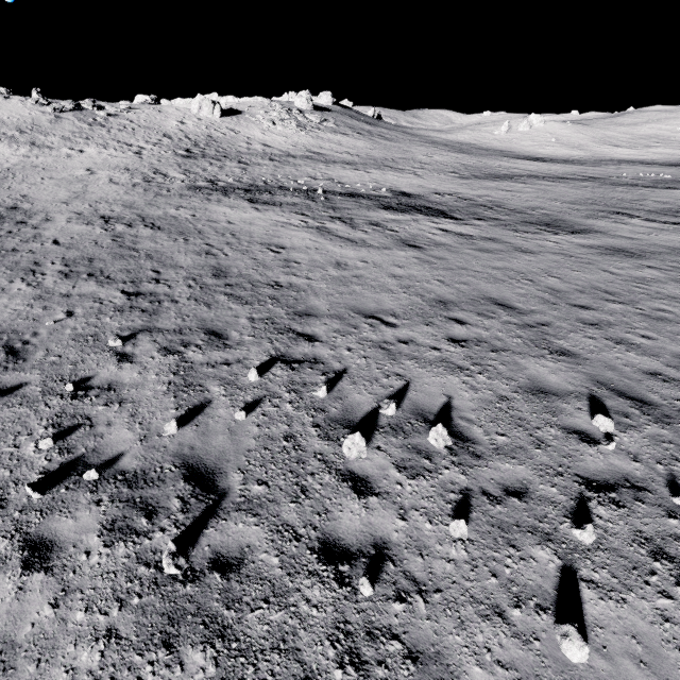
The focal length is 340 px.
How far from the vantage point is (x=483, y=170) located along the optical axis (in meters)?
35.3

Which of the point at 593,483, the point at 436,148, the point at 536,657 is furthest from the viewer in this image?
the point at 436,148

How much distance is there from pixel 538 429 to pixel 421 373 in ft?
7.74

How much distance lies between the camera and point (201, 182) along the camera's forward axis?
82.3ft

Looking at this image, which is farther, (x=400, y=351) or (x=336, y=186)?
(x=336, y=186)

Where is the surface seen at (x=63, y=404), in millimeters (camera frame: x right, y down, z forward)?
(-5094, 1183, 6258)

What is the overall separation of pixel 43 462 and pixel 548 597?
717 cm

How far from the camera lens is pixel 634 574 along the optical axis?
4.16 metres

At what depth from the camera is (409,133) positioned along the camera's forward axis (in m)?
69.2

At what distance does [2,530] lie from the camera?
4367 millimetres

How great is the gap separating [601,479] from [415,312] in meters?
5.58

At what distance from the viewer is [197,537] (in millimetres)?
4371

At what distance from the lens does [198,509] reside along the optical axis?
15.3 feet

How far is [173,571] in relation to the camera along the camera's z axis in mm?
4012

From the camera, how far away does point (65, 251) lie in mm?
12531

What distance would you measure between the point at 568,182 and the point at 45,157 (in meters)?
45.2

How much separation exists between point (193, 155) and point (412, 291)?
32238mm

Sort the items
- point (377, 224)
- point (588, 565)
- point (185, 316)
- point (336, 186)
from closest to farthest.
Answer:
point (588, 565), point (185, 316), point (377, 224), point (336, 186)

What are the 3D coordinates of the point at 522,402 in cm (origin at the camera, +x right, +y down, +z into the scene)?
(357, 122, 667)

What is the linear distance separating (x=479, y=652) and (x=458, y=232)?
16.3 metres

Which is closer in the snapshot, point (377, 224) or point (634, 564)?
point (634, 564)

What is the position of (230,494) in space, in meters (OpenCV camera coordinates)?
(-1.58, 2.22, 4.88)

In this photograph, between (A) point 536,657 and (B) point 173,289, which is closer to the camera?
(A) point 536,657
